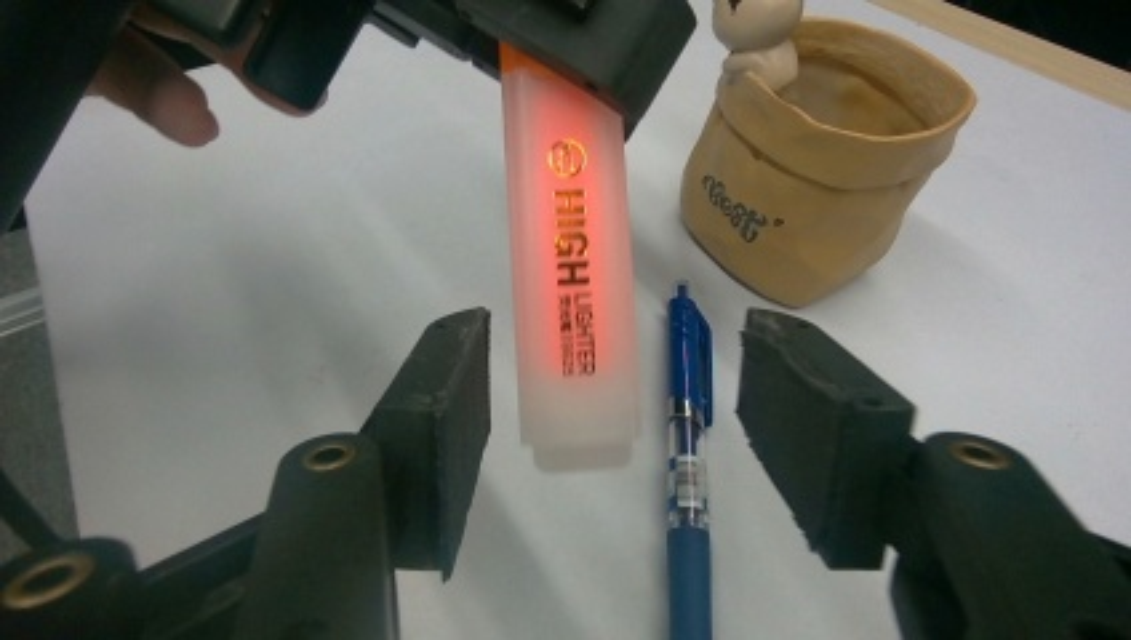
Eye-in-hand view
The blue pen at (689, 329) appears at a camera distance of 20.5 centimetres.
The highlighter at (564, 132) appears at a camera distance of 11.3 centimetres.
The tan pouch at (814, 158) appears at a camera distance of 17.2 centimetres.
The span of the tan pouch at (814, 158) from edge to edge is 7.2 centimetres.
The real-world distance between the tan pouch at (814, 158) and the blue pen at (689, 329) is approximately 6.8 centimetres.
